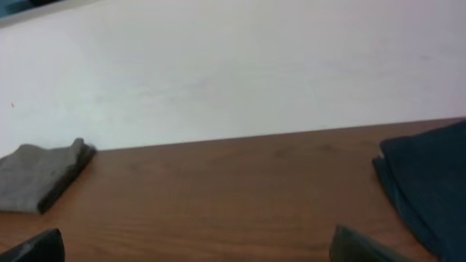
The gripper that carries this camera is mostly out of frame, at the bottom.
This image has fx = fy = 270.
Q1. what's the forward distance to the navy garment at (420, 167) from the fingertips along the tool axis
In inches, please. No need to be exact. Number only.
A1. 11

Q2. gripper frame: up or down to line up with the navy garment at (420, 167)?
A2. down

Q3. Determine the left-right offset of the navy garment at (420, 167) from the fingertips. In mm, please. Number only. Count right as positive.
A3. 323

